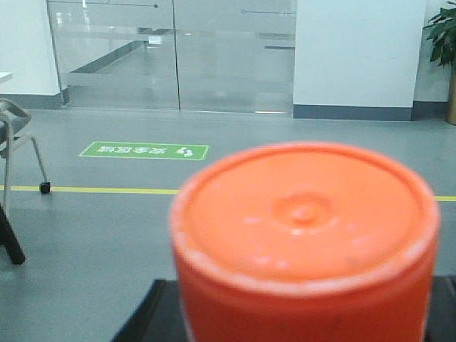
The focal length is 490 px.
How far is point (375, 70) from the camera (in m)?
3.85
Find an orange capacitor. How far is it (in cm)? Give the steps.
Location: (303, 253)
Endpoints: (178, 287), (431, 287)
Span in pixels = 431 - 178 = 253 px
Actual span ≈ 3.9 cm
Distance from the camera = focal length * actual span / span in pixels = 490 * 3.9 / 253 = 7.6 cm
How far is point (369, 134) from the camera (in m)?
3.68
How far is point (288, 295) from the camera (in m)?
0.07
